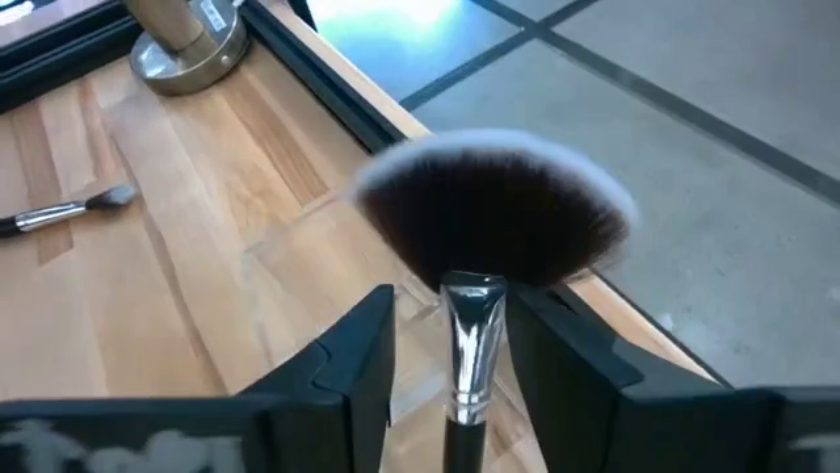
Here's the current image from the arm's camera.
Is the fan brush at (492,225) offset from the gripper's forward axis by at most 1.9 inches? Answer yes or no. yes
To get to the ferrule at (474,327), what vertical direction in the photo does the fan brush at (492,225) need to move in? down
